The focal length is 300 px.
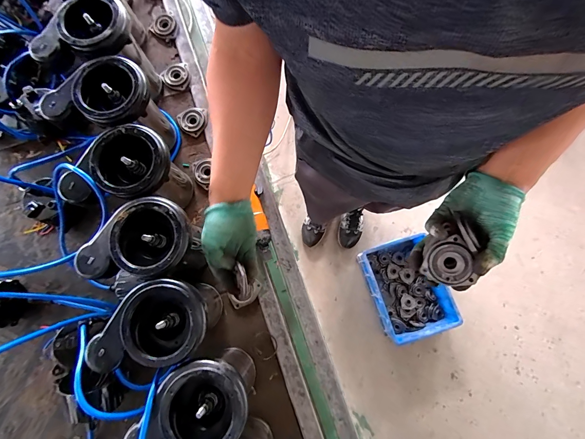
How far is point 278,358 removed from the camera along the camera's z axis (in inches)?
22.58

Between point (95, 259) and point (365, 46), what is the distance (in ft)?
1.456

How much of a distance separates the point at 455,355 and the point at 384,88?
1409 mm

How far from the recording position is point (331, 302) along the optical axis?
133.0 centimetres

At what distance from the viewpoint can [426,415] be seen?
4.066 ft

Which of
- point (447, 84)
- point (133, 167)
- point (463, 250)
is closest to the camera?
point (447, 84)

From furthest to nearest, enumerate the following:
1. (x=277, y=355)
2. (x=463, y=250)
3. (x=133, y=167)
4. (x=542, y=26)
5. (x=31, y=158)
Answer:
(x=31, y=158), (x=277, y=355), (x=133, y=167), (x=463, y=250), (x=542, y=26)

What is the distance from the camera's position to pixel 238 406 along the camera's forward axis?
0.394 meters

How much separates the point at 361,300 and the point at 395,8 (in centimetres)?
126.7

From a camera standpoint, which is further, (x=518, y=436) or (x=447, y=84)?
(x=518, y=436)

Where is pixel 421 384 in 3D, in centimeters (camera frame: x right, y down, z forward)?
(55.1, 70.4, 126.7)

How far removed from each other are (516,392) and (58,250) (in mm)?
1701

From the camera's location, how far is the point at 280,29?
0.245 meters

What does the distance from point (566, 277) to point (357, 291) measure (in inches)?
37.83

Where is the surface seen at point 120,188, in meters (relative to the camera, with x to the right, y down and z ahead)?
(-0.261, -0.046, 0.451)

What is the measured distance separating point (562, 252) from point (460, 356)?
0.697 meters

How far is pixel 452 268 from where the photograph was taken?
1.325ft

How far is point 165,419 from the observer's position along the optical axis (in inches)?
15.35

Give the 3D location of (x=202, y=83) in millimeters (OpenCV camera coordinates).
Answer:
(-208, -315, 687)

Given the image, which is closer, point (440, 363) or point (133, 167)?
point (133, 167)

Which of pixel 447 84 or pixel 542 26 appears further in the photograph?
pixel 447 84

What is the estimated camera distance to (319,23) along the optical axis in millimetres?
226

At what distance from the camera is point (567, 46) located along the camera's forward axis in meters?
0.202
